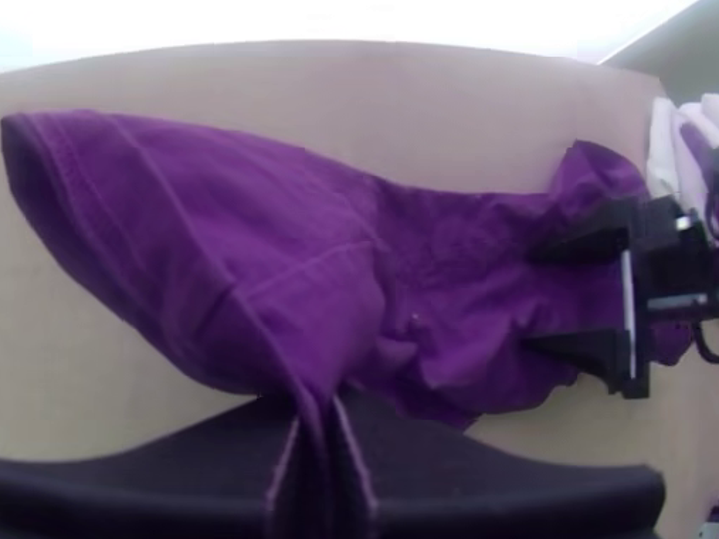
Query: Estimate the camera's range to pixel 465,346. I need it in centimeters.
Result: 32.7 cm.
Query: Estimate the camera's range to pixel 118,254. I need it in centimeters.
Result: 9.9 cm.
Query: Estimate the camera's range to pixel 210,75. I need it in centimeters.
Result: 31.2 cm.
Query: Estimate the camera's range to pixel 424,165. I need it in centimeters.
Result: 37.8 cm.
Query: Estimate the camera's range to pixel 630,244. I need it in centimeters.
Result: 33.1 cm.
